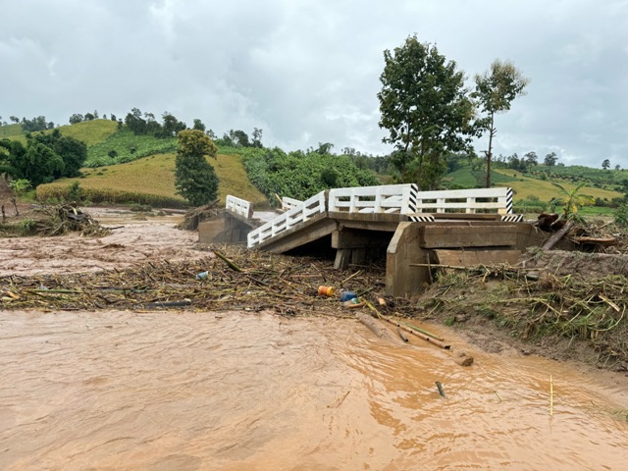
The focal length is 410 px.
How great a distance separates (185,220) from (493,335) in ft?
71.8

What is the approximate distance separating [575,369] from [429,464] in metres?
3.16

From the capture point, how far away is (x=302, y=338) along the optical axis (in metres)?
6.47

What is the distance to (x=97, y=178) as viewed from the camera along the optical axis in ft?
173

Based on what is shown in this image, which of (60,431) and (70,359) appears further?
(70,359)

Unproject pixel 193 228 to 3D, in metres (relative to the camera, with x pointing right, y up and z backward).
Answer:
(-7.28, 0.45, -24.72)

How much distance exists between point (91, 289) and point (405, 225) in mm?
6988

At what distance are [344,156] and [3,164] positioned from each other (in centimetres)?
4362

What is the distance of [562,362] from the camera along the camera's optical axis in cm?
552

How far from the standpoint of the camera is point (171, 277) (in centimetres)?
1041

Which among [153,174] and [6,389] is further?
[153,174]

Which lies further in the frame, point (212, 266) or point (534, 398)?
point (212, 266)

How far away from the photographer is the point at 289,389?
184 inches

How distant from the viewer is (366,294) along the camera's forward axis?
9180mm

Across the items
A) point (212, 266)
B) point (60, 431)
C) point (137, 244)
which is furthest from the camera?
point (137, 244)

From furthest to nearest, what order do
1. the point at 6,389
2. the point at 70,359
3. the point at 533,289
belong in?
the point at 533,289 > the point at 70,359 > the point at 6,389

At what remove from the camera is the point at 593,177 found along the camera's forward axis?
7775 centimetres

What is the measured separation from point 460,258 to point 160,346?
6242mm

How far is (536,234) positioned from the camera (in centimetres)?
1015

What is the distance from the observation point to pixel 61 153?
177ft

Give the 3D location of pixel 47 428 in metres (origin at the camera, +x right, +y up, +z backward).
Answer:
(-2.45, -1.77, -3.75)

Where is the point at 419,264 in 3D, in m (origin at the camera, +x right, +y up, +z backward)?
(2.32, -0.64, -8.99)

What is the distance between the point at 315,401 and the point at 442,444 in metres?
1.35
